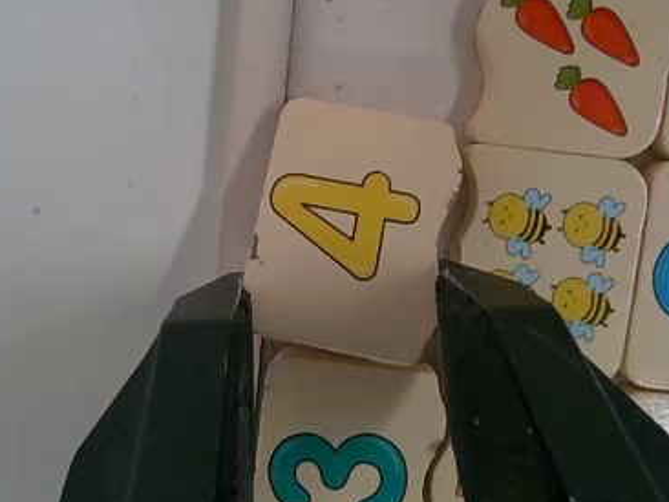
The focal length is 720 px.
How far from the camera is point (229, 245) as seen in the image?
0.112m

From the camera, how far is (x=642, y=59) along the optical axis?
0.110 m

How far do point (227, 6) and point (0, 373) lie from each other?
0.226ft

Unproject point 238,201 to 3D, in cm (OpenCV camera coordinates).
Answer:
(-1.5, -0.8, 11.1)

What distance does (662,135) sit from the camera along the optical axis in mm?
112

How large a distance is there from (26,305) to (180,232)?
0.091 ft

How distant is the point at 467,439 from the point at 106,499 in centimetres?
4.5

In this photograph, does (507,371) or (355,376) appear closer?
(507,371)

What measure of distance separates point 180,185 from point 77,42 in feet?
0.089

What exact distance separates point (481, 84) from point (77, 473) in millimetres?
79

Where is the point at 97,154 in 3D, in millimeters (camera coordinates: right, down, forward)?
(-37, -15, 109)

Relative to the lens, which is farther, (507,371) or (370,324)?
(370,324)

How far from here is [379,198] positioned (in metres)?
0.100

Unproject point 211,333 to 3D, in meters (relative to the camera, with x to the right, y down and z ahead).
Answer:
(-0.014, 0.009, 0.079)

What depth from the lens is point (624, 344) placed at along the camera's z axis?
0.380ft

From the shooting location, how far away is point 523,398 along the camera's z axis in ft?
0.231

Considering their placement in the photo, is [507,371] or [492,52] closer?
[507,371]

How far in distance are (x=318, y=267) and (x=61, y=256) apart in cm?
4.3

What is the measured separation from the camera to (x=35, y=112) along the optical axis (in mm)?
108

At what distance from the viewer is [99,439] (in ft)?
0.222

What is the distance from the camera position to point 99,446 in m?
0.067
